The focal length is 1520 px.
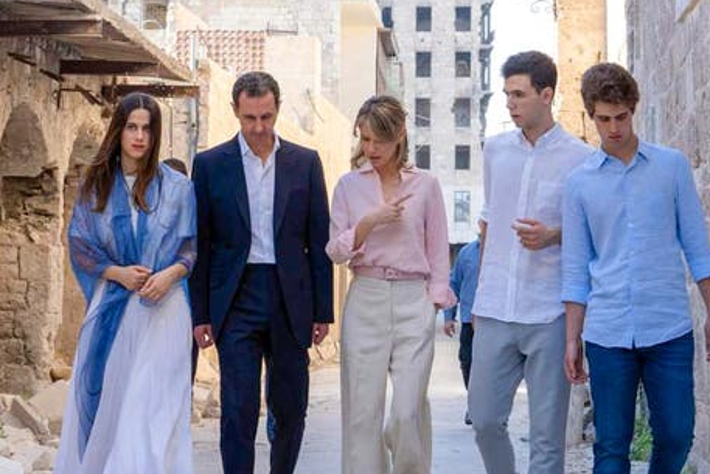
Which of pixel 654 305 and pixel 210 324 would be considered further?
pixel 210 324

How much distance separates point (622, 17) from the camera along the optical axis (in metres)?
12.4

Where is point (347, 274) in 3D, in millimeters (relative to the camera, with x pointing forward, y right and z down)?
(31715, -162, 778)

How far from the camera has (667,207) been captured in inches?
199

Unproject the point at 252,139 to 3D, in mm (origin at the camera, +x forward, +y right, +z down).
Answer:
(6170, -415, -396)

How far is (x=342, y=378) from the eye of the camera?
599 centimetres

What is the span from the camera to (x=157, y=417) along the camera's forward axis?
5.78m

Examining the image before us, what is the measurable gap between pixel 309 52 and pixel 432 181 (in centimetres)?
2651

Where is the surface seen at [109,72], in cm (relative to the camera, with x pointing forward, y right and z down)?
(1489, -239, -160)

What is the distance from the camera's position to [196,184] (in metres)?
6.18

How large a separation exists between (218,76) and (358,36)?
25.9 m

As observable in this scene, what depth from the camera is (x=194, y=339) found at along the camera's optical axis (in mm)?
6158

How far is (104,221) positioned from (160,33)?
61.6 ft

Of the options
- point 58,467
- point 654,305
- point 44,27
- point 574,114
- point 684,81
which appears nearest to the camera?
point 654,305

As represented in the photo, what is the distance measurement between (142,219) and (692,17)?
3.30m

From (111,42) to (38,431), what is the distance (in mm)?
3673

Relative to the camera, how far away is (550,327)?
17.8 ft

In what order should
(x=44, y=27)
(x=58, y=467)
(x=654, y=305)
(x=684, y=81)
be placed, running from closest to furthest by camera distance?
(x=654, y=305) < (x=58, y=467) < (x=684, y=81) < (x=44, y=27)

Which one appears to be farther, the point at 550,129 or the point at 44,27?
the point at 44,27

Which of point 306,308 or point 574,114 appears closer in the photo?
point 306,308

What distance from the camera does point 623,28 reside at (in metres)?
12.1

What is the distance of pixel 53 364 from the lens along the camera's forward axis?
16014mm

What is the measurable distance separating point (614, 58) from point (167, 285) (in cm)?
822
